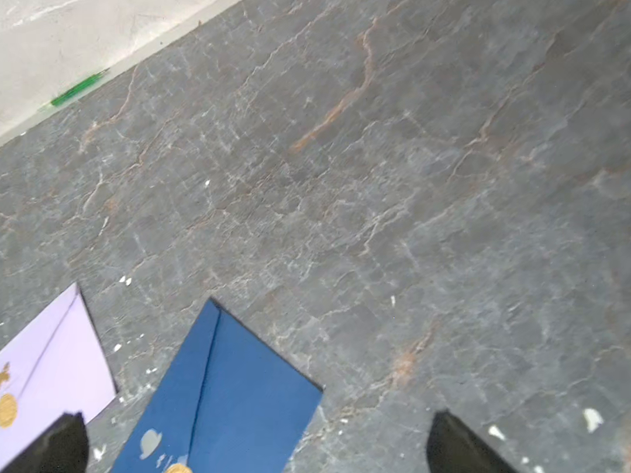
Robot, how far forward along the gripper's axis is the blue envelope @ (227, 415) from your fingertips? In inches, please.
About 5 in along the axis.
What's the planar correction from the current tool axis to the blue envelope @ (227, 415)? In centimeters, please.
The gripper should go 3 cm left and 16 cm down.
